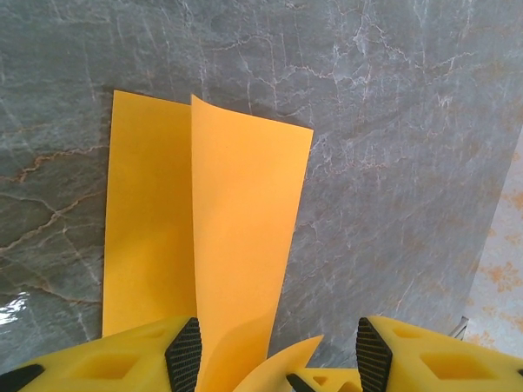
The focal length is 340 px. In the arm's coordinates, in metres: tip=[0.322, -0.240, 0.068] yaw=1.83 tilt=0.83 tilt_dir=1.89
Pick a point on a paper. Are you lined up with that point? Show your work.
Paper: at (149, 281)
Going straight down, the gripper lands at: (171, 258)
Error right in the image ≈ -0.010 m
Error up in the image ≈ -0.005 m
Image right, in the arm's axes = (cos(yaw), sin(yaw)) = (cos(1.83), sin(1.83)) = (-0.256, 0.967)
Image up, in the arm's axes = (-sin(yaw), cos(yaw)) = (-0.967, -0.256)
Move = error right · image right + error up · image up = -0.010 · (-0.256, 0.967) + (-0.005) · (-0.967, -0.256) = (0.007, -0.008) m
New position = tip + move = (0.322, -0.240) + (0.007, -0.008) = (0.329, -0.248) m
Distance to move = √(0.007² + (-0.008)²) = 0.011 m
Lined up (within 0.02 m)? 0.011 < 0.02, so yes
